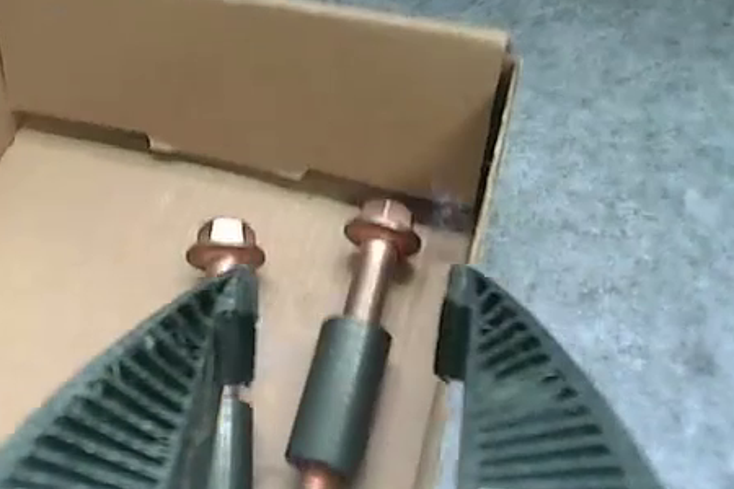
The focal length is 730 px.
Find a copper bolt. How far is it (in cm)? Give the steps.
Location: (227, 243)
Edge pixels: (187, 254), (255, 237)
Size in pixels = √((255 − 187)² + (254 − 237)²) = 70 px
Physical size ≈ 1.8 cm
Distance from the camera = focal length × physical size / size in pixels = 730 × 1.8 / 70 = 18.8 cm
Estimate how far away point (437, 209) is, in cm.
20.7
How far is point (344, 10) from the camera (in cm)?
18.0
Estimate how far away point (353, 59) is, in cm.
18.4
